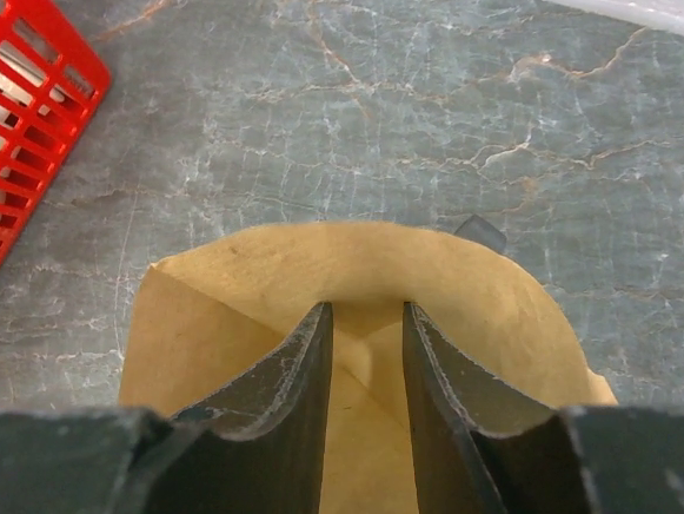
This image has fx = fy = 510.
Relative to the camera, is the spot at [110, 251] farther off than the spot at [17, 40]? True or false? True
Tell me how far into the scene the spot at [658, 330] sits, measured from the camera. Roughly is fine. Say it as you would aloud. Thirty-three centimetres
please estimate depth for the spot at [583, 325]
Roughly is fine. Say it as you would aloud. Thirty-four centimetres
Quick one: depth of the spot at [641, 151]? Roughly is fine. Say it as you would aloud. Thirty-four centimetres
